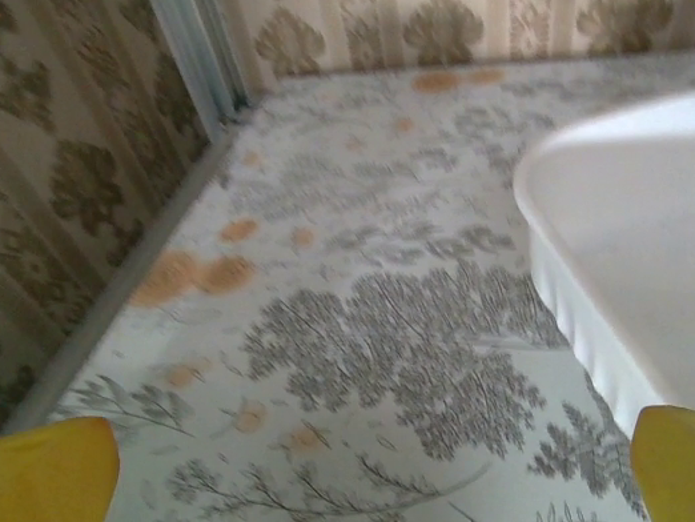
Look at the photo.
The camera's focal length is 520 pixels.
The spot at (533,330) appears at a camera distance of 9.3 in.
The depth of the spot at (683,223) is 10.1 in.
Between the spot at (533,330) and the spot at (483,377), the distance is 1.3 in.
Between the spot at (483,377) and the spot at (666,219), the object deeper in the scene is the spot at (666,219).
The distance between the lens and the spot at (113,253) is 15.8 in.
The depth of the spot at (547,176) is 9.1 in.
